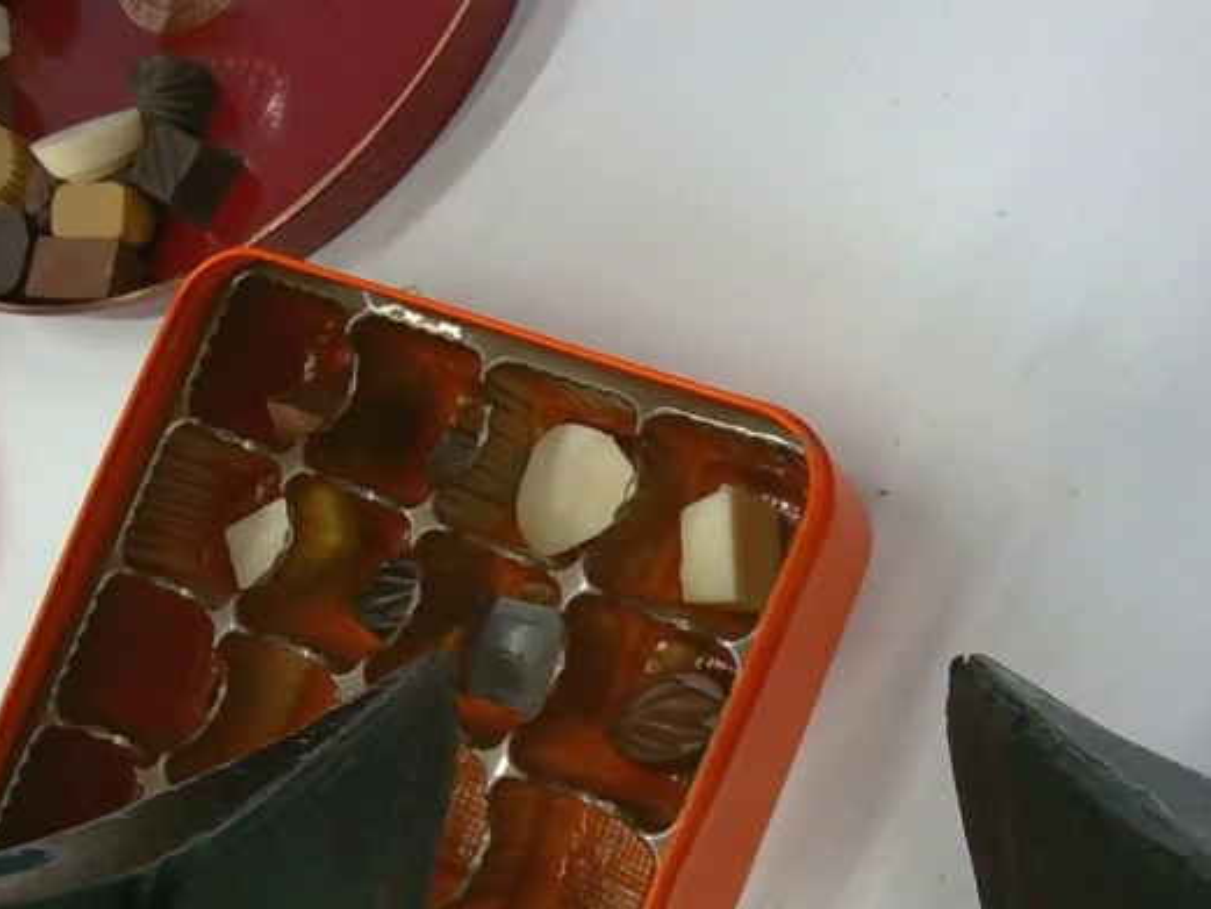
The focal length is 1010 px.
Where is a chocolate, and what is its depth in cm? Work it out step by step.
Pixel: (182, 173)
Opposite edges: (140, 152), (223, 194)
Size in the image = sqrt((223 - 140)**2 + (194 - 152)**2) = 93 px
Real size ~ 2.9 cm
Distance from the camera = focal length * real size / size in the image = 1010 * 2.9 / 93 = 31.5 cm
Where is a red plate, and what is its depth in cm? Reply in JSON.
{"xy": [347, 70], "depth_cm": 32.6}
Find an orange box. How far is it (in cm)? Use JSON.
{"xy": [217, 663], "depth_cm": 26.4}
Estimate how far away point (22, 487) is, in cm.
34.5
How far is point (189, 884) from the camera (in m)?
0.07
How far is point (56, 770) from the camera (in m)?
0.26
